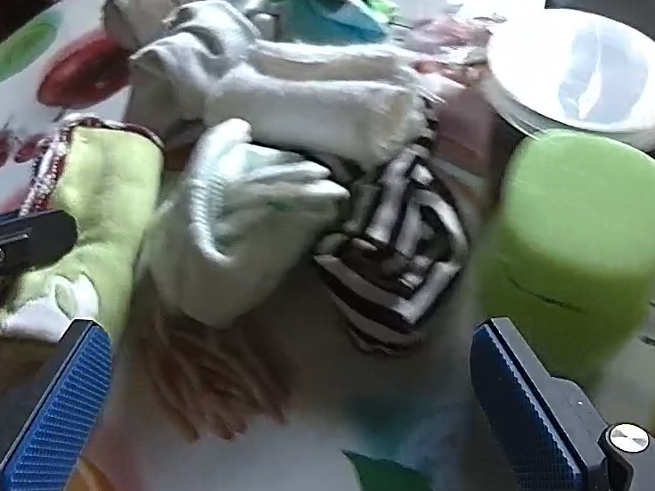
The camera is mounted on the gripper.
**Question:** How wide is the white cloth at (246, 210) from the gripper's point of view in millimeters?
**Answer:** about 47 mm

